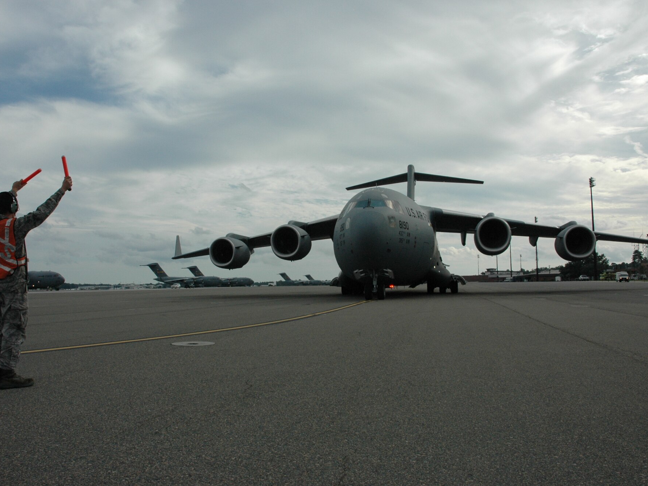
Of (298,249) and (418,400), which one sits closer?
(418,400)

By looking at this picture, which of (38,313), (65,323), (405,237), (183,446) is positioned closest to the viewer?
(183,446)

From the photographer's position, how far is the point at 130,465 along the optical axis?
2378 millimetres

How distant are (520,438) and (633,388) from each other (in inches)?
70.7

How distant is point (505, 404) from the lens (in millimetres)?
3467

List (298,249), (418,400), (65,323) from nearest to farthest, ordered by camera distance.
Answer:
1. (418,400)
2. (65,323)
3. (298,249)

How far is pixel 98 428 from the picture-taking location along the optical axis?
289 cm

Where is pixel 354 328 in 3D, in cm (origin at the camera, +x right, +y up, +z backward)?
(50, -144, -815)

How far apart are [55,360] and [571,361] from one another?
18.1 feet

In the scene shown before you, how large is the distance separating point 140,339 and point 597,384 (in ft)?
18.8

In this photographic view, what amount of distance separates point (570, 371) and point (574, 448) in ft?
7.19

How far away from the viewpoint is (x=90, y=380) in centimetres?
419

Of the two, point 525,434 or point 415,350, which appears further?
point 415,350

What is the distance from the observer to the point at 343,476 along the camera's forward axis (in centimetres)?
228

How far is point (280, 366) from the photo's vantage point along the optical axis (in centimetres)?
483

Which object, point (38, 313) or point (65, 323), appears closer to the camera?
point (65, 323)

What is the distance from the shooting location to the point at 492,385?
13.2 feet

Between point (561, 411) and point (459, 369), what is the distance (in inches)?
56.2

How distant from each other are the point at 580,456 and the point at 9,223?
460cm

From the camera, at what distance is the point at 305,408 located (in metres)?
3.36

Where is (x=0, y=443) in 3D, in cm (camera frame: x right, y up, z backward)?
(-179, -111, -263)

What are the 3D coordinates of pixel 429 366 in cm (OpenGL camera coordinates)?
(105, -123, -482)

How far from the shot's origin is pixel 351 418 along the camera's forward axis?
10.3 ft
